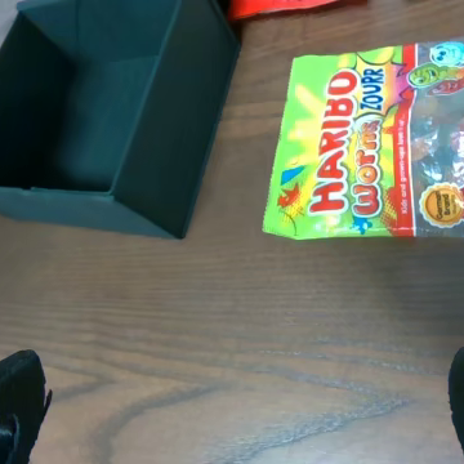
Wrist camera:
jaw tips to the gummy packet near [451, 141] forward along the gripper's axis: 6.2 inches.
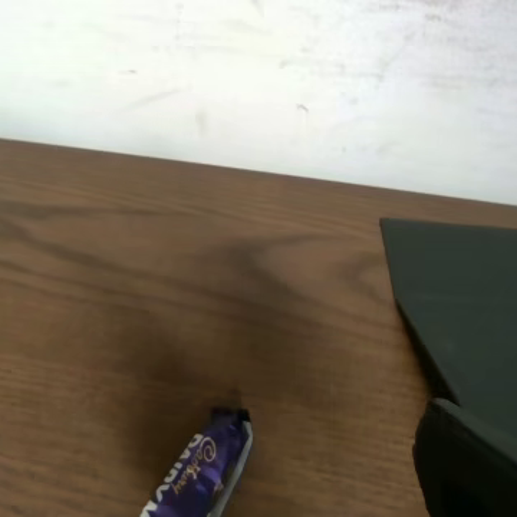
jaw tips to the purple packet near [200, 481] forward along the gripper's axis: 3.8 inches.
